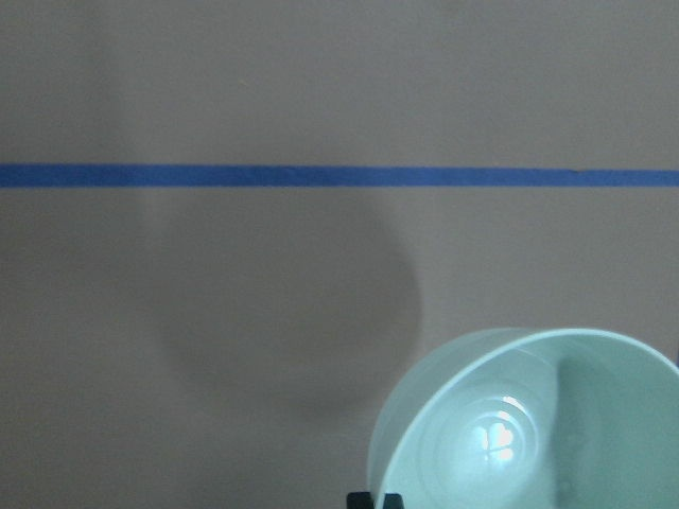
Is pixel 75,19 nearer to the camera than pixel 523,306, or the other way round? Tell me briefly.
Pixel 75,19 is nearer the lens.
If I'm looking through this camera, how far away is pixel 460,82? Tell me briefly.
That's 10.1 inches.
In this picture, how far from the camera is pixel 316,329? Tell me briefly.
It's 9.8 inches away.
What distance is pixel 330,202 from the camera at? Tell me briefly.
9.6 inches or so.
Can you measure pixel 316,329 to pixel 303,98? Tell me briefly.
Roughly 4.5 inches.
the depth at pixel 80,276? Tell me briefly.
Roughly 8.5 inches from the viewpoint.
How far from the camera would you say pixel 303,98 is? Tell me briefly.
About 9.3 inches.
